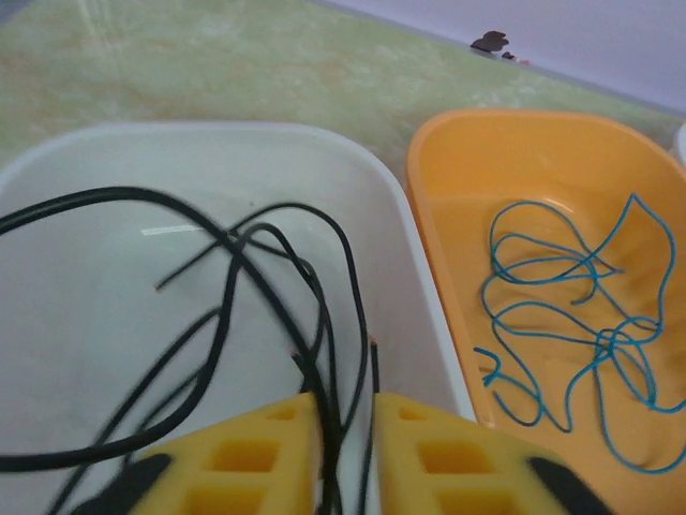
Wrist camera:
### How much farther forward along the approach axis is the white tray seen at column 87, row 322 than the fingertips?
8.2 centimeters

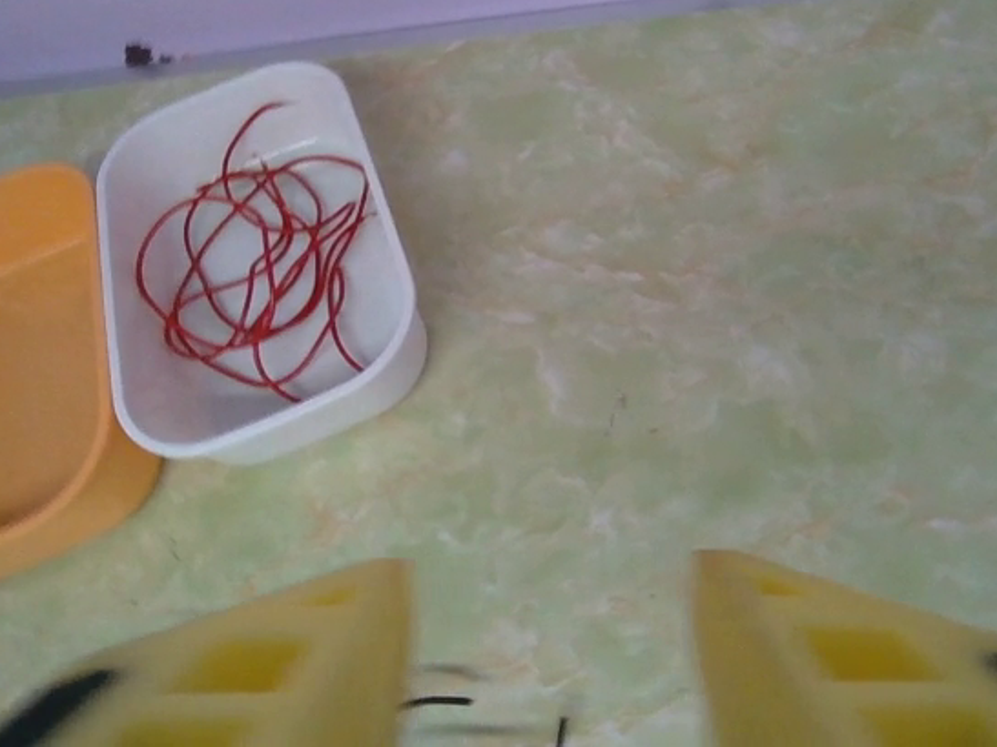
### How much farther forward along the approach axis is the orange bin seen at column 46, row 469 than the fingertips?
26.8 centimeters

